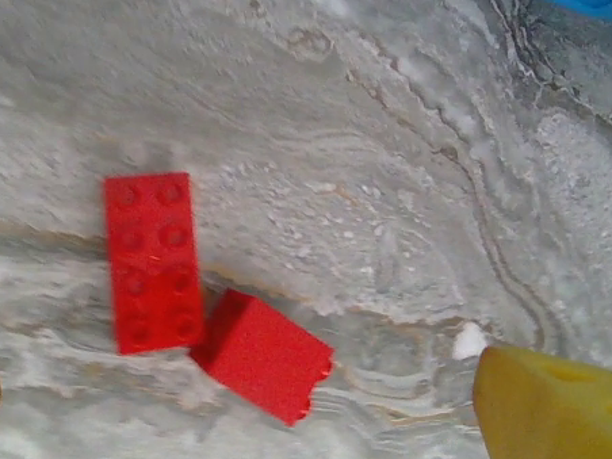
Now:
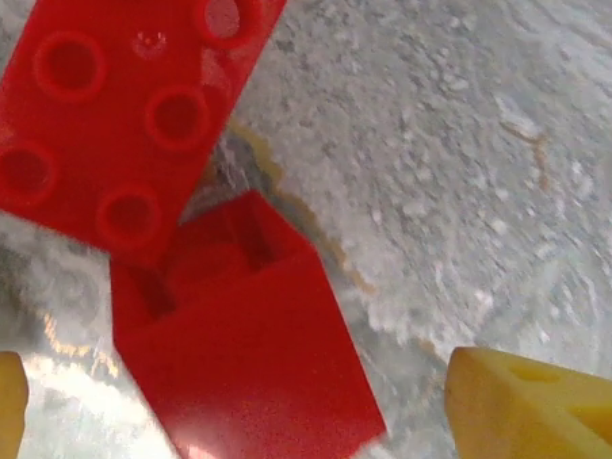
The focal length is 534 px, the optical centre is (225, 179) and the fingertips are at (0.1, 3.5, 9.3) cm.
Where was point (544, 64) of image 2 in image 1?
[316, 158]
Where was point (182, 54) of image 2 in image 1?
[167, 259]
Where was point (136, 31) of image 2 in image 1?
[148, 261]
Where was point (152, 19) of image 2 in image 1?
[151, 253]
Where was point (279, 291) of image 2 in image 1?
[252, 320]
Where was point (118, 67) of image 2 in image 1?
[150, 276]
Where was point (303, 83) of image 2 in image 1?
[220, 233]
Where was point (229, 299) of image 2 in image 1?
[237, 334]
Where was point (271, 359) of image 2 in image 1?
[267, 347]
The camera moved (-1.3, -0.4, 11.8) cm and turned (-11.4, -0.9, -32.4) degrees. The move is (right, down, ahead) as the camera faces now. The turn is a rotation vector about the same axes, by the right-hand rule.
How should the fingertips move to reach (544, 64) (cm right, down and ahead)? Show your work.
Same point in image 1: (316, 158)
Lens distortion: small
Corrected for the turn = (316, 158) rotated by (11.4, 0.9, 32.4) degrees = (353, 111)
Parallax in x = 353 - 544 = -191 px
Pixels from centre = 353 - 225 = 128 px
Depth = (focal length * move right - pixels from centre * move ahead) / parallax = (534 * (-1.3) - 128 * 11.8) / (-191) = (-694.2 - 1510.4) / (-191) = -2204.6 / (-191) = 11.5 cm
Right of the camera = (x - centre x) * depth / focal length = (544 - 225) * 11.5 / 534 = 6.9 cm
Down from the camera = (y - centre y) * depth / focal length = (64 - 179) * 11.5 / 534 = -2.5 cm
From the fingertips = (right, down, depth) - fingertips = (6.9, -2.5, 11.5) - (0.1, 3.5, 9.3) = (6.8, -6.0, 2.2) cm
If I closed now, would that point be between the fingertips? no
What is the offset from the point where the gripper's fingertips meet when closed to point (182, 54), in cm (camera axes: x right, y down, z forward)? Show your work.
Same point in image 1: (167, 259)
Lens distortion: small
Corrected for the turn = (167, 259) rotated by (11.4, 0.9, 32.4) degrees = (171, 117)
Parallax in y = 117 - 54 = 63 px
Pixels from centre = 117 - 179 = -62 px
Depth = (focal length * move down - pixels from centre * move ahead) / parallax = (534 * (-0.4) - (-62) * 11.8) / 63 = (-213.6 - (-731.6)) / 63 = 518 / 63 = 8.2 cm
Right of the camera = (x - centre x) * depth / focal length = (182 - 225) * 8.2 / 534 = -0.7 cm
Down from the camera = (y - centre y) * depth / focal length = (54 - 179) * 8.2 / 534 = -1.9 cm
From the fingertips = (right, down, depth) - fingertips = (-0.7, -1.9, 8.2) - (0.1, 3.5, 9.3) = (-0.8, -5.4, -1.1) cm
If I closed now, would that point be between the fingertips? no
